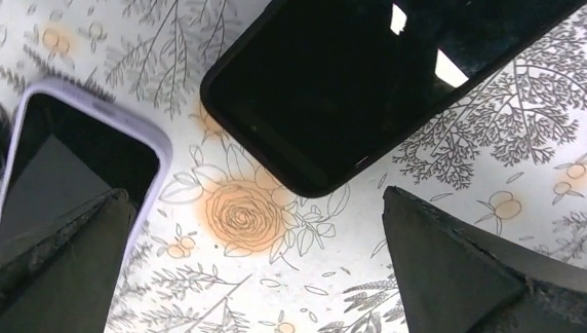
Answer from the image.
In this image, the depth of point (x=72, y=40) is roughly 19.2 centimetres.
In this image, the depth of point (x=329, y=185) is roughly 19.7 centimetres.
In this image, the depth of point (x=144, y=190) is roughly 21.1 centimetres.
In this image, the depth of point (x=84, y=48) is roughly 19.3 centimetres.
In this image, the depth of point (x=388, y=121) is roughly 18.2 centimetres.
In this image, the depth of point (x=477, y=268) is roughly 9.0 centimetres.
